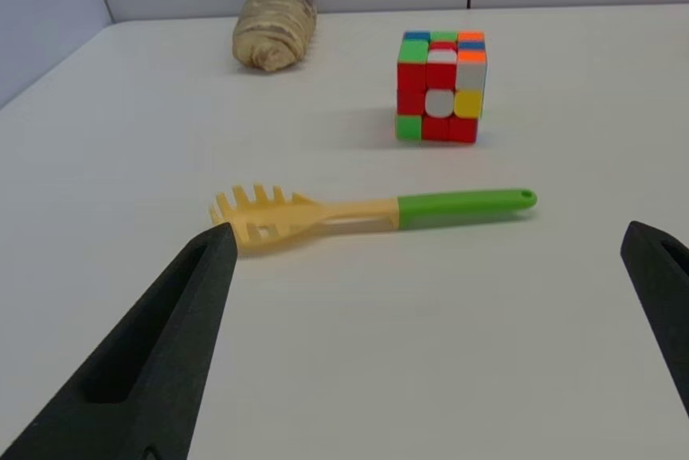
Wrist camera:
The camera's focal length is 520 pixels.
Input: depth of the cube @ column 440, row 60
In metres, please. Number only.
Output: 0.318
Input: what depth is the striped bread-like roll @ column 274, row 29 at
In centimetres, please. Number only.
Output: 43.1
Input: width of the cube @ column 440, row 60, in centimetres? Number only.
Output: 5.5
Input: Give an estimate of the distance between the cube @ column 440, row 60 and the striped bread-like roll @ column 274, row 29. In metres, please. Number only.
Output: 0.187
